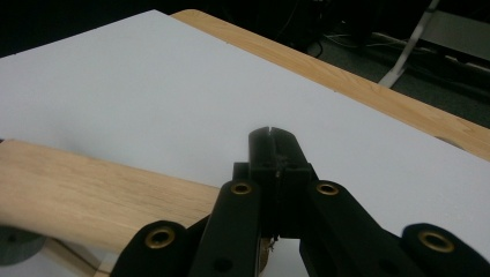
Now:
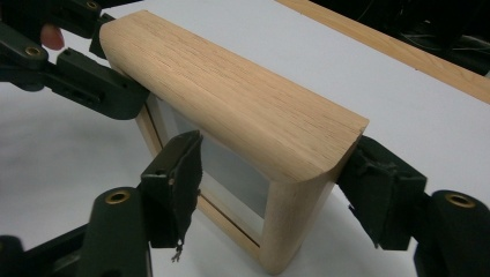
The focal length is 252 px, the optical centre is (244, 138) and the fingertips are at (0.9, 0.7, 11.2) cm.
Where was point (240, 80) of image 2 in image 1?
[158, 202]
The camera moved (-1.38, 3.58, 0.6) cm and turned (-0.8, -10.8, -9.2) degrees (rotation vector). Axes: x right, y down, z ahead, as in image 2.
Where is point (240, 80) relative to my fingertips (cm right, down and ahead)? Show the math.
Match in image 1: (158, 202)
Lens distortion: small
Corrected for the turn = (158, 202) rotated by (0.8, 10.8, 9.2) degrees = (200, 185)
Shift in y = 185 - 80 = 105 px
Pixels from centre = 185 - 138 = 47 px
Depth = (focal length · move down - pixels from centre · move ahead) / shift = (252 · 3.58 - 47 · 0.6) / 105 = (902.16 - 28.2) / 105 = 873.96 / 105 = 8.3 cm
Right of the camera = (x - centre x) · depth / focal length = (240 - 244) · 8.3 / 252 = -0.1 cm
Down from the camera = (y - centre y) · depth / focal length = (80 - 138) · 8.3 / 252 = -1.9 cm
From the fingertips = (right, down, depth) - fingertips = (-0.1, -1.9, 8.3) - (0.9, 0.7, 11.2) = (-1.0, -2.6, -2.9) cm
Between the fingers? no
